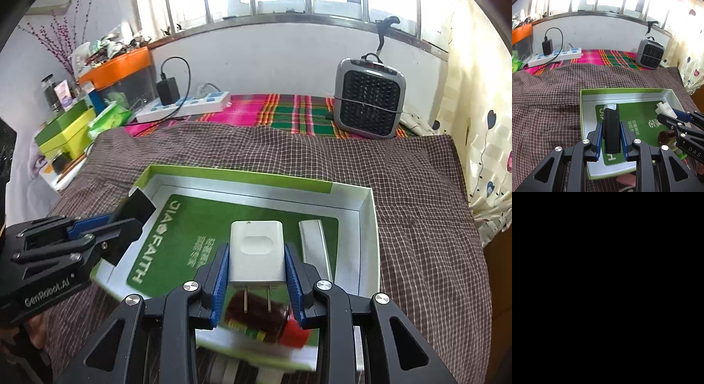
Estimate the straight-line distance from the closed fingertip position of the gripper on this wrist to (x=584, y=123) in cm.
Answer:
5.2

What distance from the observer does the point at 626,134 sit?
0.284 ft

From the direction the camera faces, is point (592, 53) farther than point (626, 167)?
Yes

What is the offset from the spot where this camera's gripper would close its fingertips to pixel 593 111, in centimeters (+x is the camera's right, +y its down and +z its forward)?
(-3.1, -1.1, 4.5)

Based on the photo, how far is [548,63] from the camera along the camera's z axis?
29.8 cm

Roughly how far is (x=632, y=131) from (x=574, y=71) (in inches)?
8.85

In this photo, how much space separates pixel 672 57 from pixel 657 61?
29.9 cm

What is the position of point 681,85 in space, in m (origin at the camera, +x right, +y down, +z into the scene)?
(0.354, -0.058, 0.334)

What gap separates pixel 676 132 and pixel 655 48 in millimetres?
329

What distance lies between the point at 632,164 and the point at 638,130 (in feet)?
0.221

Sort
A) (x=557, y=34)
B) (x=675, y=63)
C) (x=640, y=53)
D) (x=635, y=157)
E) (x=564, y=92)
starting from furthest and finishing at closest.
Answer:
(x=675, y=63), (x=557, y=34), (x=640, y=53), (x=564, y=92), (x=635, y=157)

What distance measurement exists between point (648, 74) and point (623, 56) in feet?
0.600

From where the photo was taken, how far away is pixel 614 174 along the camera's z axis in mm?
82

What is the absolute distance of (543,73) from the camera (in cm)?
22.4

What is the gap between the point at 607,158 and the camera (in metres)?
0.120

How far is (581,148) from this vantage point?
0.226ft

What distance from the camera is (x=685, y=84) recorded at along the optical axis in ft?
1.320

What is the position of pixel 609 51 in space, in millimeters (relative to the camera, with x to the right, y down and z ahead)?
(7, -236, 440)

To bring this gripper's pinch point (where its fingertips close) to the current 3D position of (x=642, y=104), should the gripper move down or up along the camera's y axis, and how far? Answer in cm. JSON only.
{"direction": "up", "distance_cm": 2.0}

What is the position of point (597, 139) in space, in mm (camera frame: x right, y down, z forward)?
(-11, 43, 83)

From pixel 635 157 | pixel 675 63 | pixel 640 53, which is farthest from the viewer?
pixel 675 63

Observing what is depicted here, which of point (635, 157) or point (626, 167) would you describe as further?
point (626, 167)

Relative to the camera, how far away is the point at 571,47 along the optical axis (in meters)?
0.383

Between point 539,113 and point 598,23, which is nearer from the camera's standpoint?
point 539,113

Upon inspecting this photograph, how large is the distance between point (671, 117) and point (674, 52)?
59.0cm

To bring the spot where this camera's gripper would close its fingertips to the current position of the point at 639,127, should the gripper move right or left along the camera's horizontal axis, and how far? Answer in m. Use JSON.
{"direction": "right", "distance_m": 0.060}

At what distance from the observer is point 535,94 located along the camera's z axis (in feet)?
0.545
